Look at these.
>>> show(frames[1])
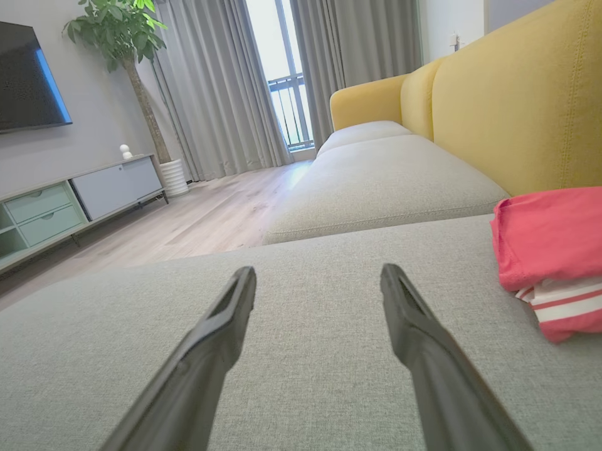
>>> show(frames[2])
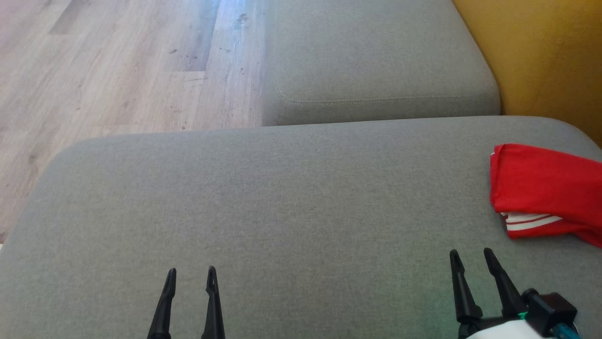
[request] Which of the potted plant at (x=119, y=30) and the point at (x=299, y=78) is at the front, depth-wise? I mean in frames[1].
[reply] the potted plant at (x=119, y=30)
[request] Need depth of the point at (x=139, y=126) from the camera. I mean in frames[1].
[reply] about 346 centimetres
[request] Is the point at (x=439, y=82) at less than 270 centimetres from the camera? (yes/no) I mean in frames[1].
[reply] yes
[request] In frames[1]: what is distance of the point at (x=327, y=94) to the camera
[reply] about 359 centimetres
